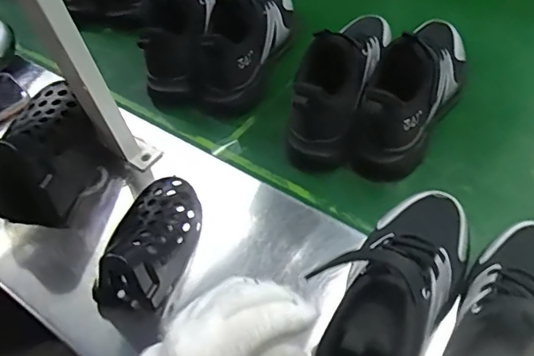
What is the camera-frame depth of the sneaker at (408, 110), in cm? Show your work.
Edge pixels: (445, 21), (366, 178)
Physical span across the view ≈ 20.7 cm
Span in the image = √((445 - 366)² + (178 - 21)²) = 176 px
Focal length ≈ 510 px
Depth = focal length · physical span / span in the image = 510 · 20.7 / 176 = 60.0 cm
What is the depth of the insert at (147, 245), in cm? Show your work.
Edge pixels: (180, 178), (114, 310)
Physical span across the view ≈ 14.7 cm
Span in the image = √((180 - 114)² + (310 - 178)²) = 148 px
Depth = focal length · physical span / span in the image = 510 · 14.7 / 148 = 50.7 cm
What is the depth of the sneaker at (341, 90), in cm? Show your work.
Edge pixels: (365, 15), (306, 170)
Physical span across the view ≈ 20.5 cm
Span in the image = √((365 - 306)² + (170 - 15)²) = 166 px
Depth = focal length · physical span / span in the image = 510 · 20.5 / 166 = 63.0 cm
